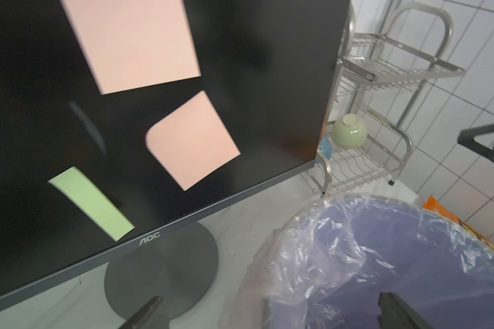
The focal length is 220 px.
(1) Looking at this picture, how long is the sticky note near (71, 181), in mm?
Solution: 86 millimeters
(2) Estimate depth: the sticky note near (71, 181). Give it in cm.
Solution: 19.0 centimeters
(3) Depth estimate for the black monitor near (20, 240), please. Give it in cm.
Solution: 18.8 centimeters
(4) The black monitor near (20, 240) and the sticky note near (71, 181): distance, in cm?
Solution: 6.3 centimeters
